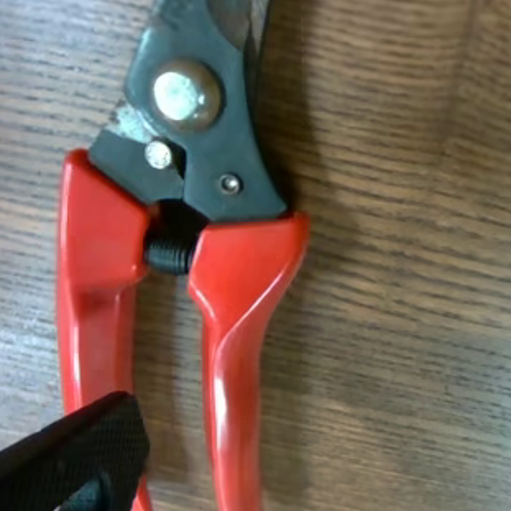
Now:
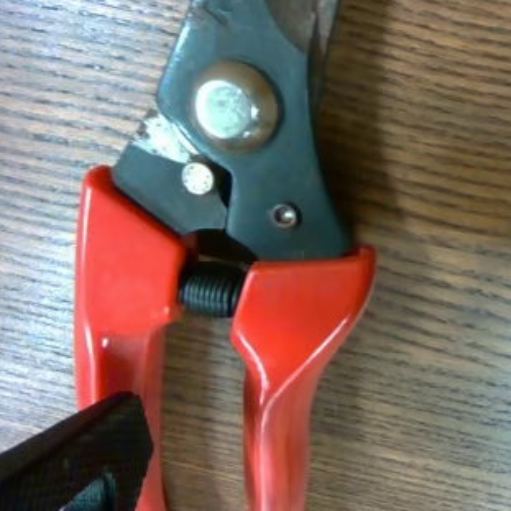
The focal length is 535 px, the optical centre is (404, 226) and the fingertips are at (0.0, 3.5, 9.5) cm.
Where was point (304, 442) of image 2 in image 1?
[254, 388]
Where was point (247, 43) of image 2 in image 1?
[195, 44]
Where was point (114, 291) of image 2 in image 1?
[89, 254]
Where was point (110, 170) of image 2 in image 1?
[87, 151]
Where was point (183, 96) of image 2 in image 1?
[145, 86]
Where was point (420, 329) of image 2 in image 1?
[353, 288]
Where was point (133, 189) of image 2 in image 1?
[106, 166]
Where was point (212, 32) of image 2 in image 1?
[167, 35]
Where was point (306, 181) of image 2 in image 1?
[246, 155]
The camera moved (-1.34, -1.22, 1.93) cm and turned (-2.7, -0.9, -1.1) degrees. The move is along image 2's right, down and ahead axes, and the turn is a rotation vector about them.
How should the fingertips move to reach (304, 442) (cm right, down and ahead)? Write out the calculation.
Match in image 1: (254, 388)
Lens distortion: small
With the camera's turn undone = (254, 388) rotated by (2.7, 0.9, 1.1) degrees = (262, 357)
Shift in y = 357 − 442 = -85 px
Pixels from centre = 357 − 226 = 131 px
Depth = (focal length × move down − pixels from centre × move ahead) / shift = (535 × (-1.22) − 131 × 1.93) / (-85) = (-652.7 − 252.83) / (-85) = -905.53 / (-85) = 10.7 cm
Right of the camera = (x − centre x) × depth / focal length = (304 − 404) × 10.7 / 535 = -2.0 cm
Down from the camera = (y − centre y) × depth / focal length = (442 − 226) × 10.7 / 535 = 4.3 cm
Offset = (right, down, depth) − fingertips = (-2.0, 4.3, 10.7) − (0.0, 3.5, 9.5) = (-2.0, 0.8, 1.2) cm
Between the fingers? maybe
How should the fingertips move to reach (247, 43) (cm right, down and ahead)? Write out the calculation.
Match in image 1: (195, 44)
Lens distortion: small
With the camera's turn undone = (195, 44) rotated by (2.7, 0.9, 1.1) degrees = (205, 13)
Shift in x = 205 − 247 = -42 px
Pixels from centre = 205 − 404 = -199 px
Depth = (focal length × move right − pixels from centre × move ahead) / shift = (535 × (-1.34) − (-199) × 1.93) / (-42) = (-716.9 − (-384.07)) / (-42) = -332.83 / (-42) = 7.9 cm
Right of the camera = (x − centre x) × depth / focal length = (247 − 404) × 7.9 / 535 = -2.3 cm
Down from the camera = (y − centre y) × depth / focal length = (43 − 226) × 7.9 / 535 = -2.7 cm
Offset = (right, down, depth) − fingertips = (-2.3, -2.7, 7.9) − (0.0, 3.5, 9.5) = (-2.3, -6.2, -1.6) cm
Between the fingers? no
